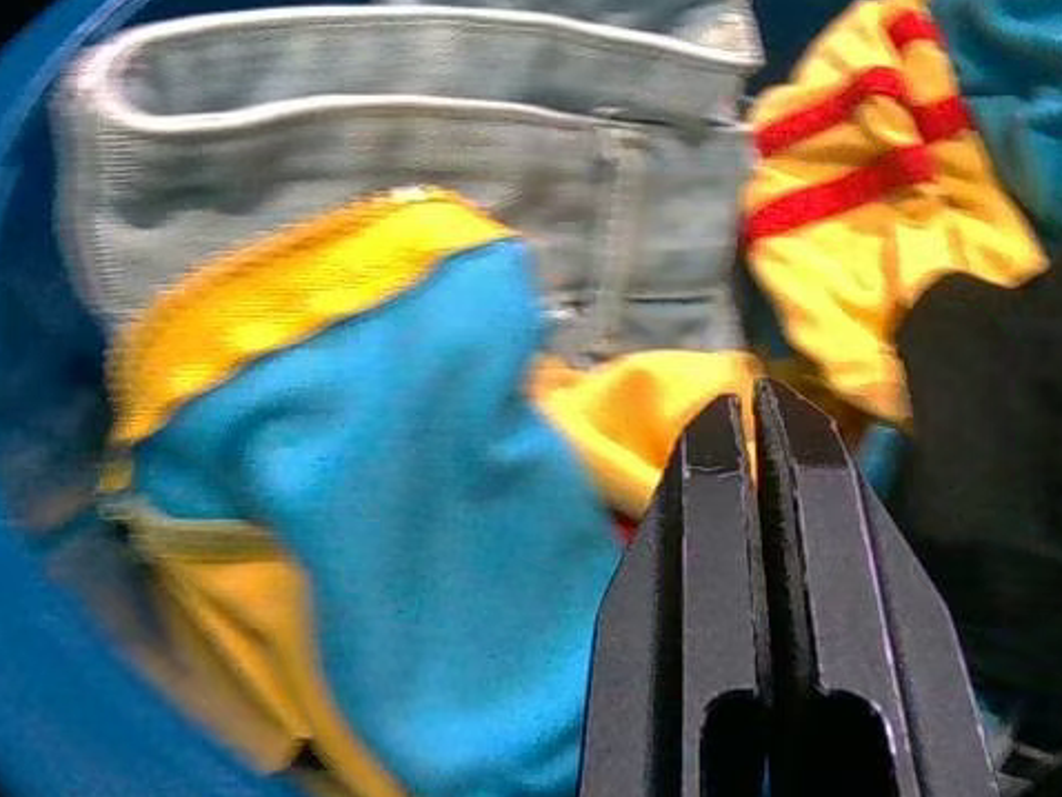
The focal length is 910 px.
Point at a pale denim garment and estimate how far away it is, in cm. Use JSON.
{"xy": [216, 129], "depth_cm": 14.4}
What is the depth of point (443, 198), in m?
0.158
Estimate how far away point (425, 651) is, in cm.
13.6
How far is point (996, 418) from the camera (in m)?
0.153
